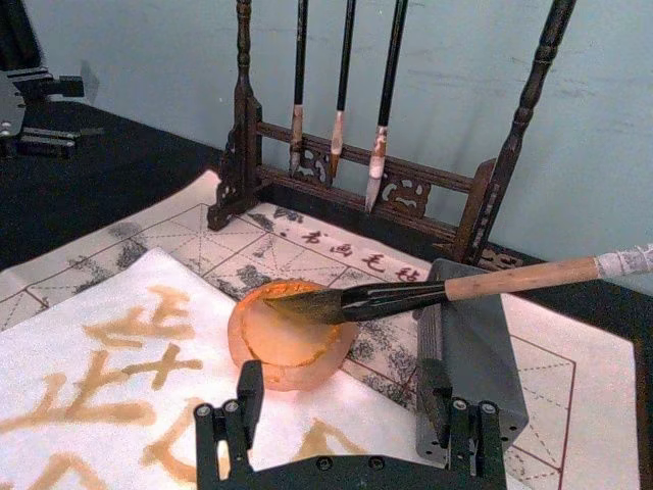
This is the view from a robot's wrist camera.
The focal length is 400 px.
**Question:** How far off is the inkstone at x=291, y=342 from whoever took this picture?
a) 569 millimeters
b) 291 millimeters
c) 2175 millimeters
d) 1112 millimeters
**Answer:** b

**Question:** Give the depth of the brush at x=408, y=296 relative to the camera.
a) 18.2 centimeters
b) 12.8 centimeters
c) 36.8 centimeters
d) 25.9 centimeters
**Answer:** d

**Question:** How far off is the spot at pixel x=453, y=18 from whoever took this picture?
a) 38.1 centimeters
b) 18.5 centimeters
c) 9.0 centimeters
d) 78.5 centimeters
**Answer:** a

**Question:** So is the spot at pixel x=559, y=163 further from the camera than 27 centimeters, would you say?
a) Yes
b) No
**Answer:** a

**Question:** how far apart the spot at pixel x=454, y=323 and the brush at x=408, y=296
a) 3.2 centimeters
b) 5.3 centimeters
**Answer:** a

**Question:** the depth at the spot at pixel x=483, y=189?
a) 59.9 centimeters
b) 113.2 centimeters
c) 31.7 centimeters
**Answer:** c

